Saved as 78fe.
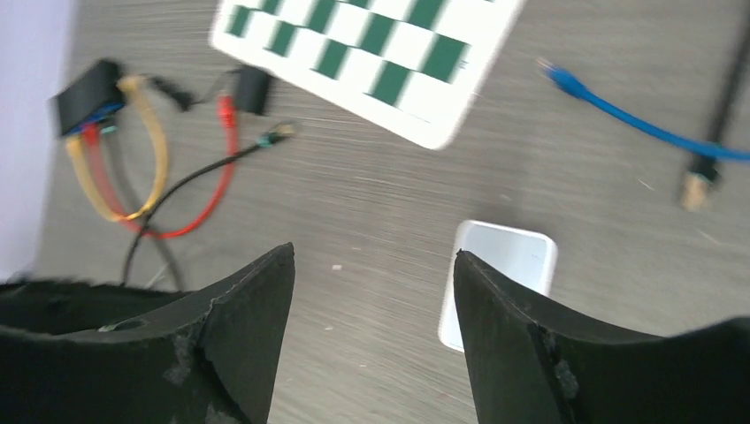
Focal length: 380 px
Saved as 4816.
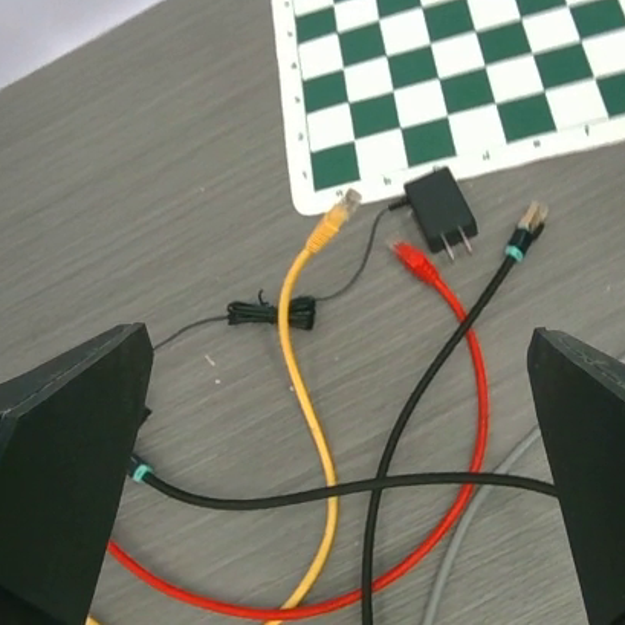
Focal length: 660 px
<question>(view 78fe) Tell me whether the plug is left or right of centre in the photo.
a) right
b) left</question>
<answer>b)</answer>
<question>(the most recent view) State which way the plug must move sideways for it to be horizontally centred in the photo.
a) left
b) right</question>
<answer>a)</answer>
